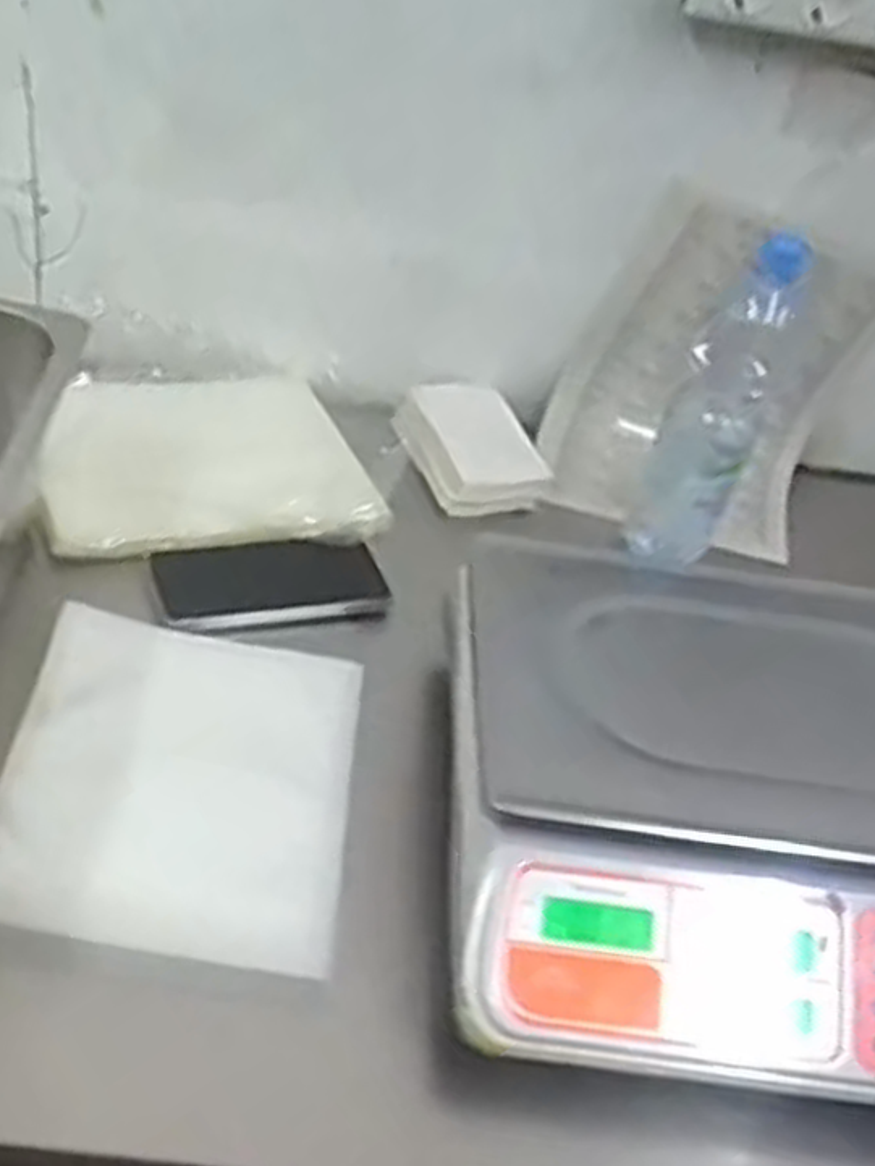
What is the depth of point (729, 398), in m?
0.805
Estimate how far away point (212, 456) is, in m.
0.929
